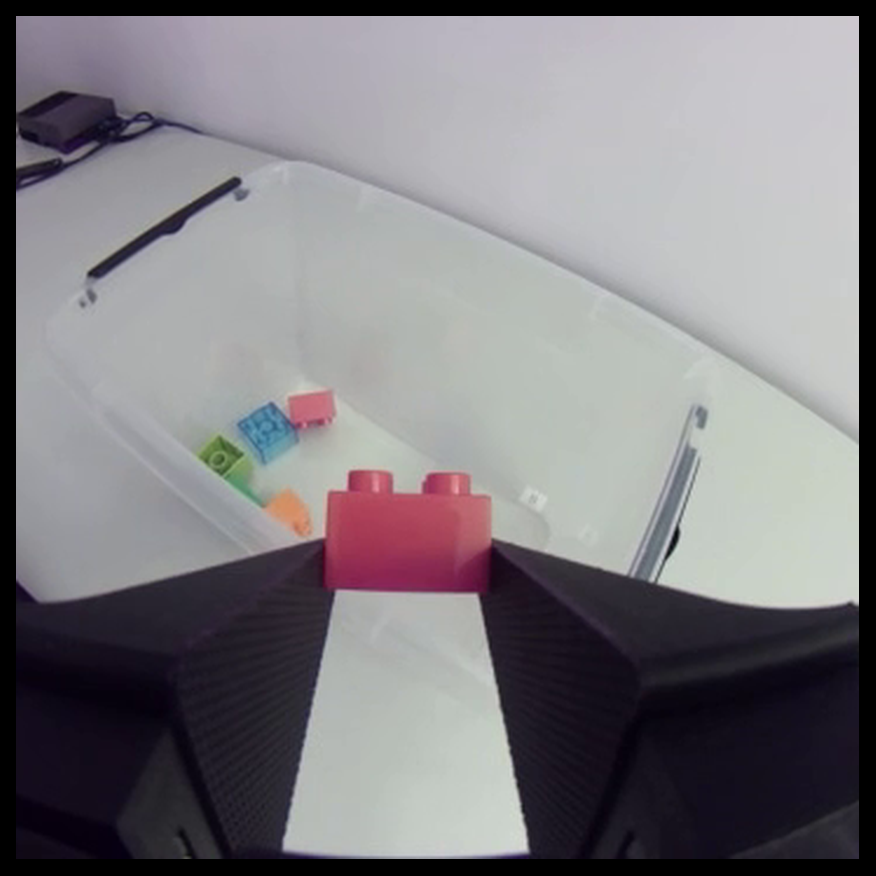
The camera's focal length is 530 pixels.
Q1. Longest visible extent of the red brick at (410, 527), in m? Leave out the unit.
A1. 0.030

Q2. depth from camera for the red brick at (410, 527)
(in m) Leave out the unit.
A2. 0.095

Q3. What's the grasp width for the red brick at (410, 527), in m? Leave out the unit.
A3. 0.018

